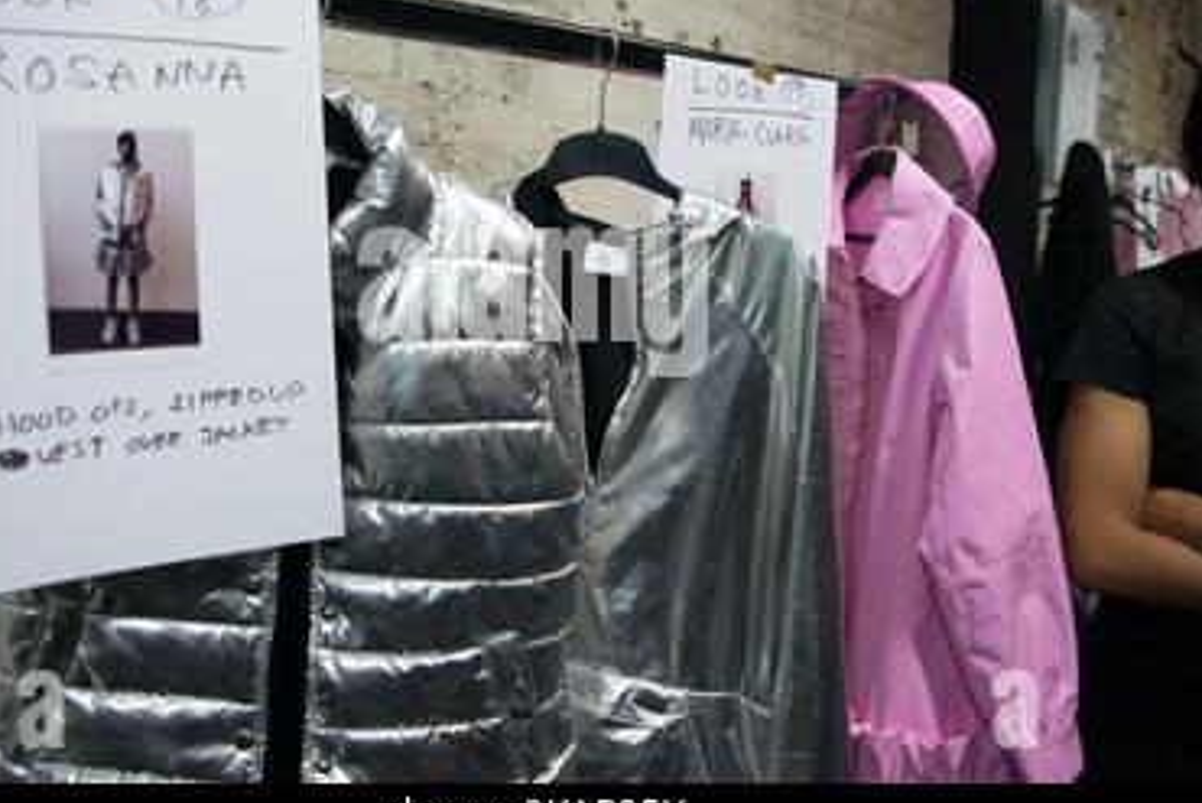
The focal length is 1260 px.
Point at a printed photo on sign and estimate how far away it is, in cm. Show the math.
Position in the image: (118, 238)
Opposite edges: (112, 128), (112, 365)
Apparent size = 365 - 128 = 237 px
Actual size ≈ 10.9 cm
Distance from the camera = focal length × actual size / apparent size = 1260 × 10.9 / 237 = 57.9 cm
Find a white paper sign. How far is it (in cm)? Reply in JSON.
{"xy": [50, 248], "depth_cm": 56.9}
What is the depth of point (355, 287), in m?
0.678
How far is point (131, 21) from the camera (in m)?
0.578
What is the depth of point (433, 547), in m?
0.670
